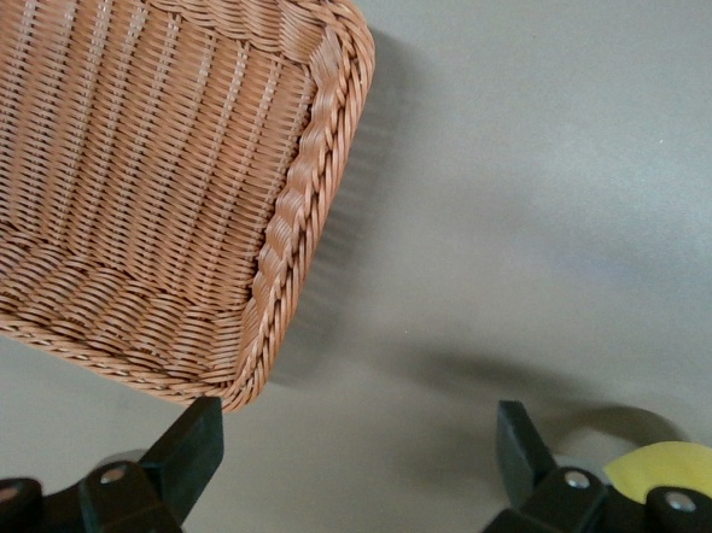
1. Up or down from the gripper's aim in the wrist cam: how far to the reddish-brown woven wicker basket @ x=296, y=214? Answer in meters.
up by 0.073
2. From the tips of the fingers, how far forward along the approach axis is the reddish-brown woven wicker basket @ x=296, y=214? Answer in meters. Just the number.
0.085
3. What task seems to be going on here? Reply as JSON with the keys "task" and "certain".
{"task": "possibly moving a yellow object into or out of a basket", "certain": false}
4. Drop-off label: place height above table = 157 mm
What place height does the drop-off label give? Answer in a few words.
157 mm
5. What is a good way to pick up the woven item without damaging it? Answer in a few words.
Grip the braided rim gently
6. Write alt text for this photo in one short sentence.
A woven basket sits on a smooth grey surface, with two dark gripper fingers and part of a yellow object at the bottom edge.
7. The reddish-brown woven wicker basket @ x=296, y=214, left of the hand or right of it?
left
